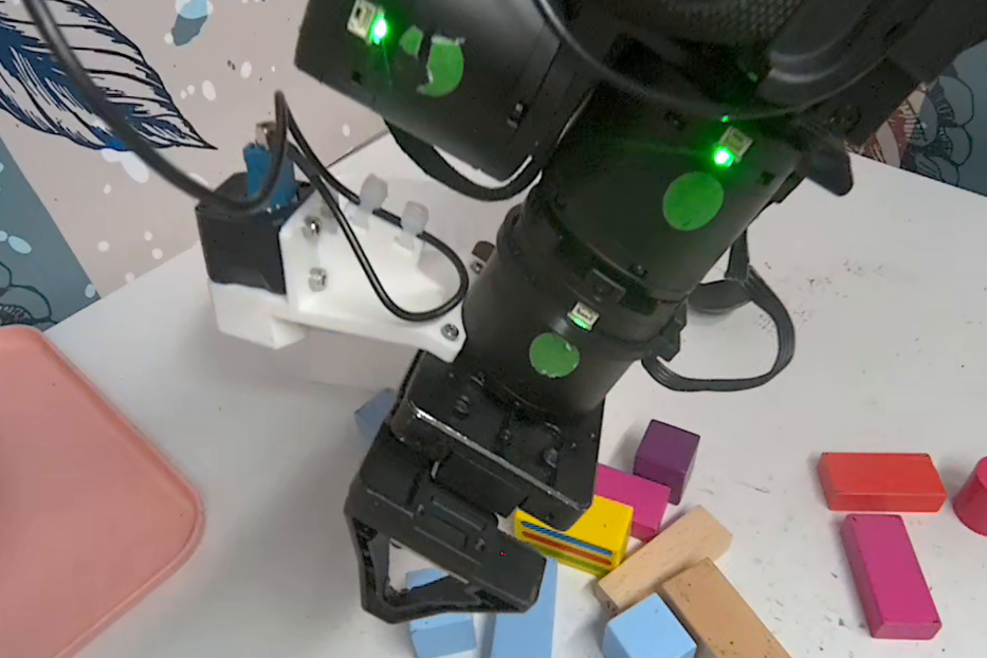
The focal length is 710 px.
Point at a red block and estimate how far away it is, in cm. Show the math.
Location: (870, 482)
Edges: (820, 482), (942, 484)
Span in the image = √((942 - 820)² + (484 - 482)²) = 122 px
Real span ≈ 6.6 cm
Depth = focal length · real span / span in the image = 710 · 6.6 / 122 = 38.4 cm
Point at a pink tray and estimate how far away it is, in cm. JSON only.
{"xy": [80, 522], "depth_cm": 41.4}
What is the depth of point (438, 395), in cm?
21.9
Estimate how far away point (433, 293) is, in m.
0.239
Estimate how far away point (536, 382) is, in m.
0.221
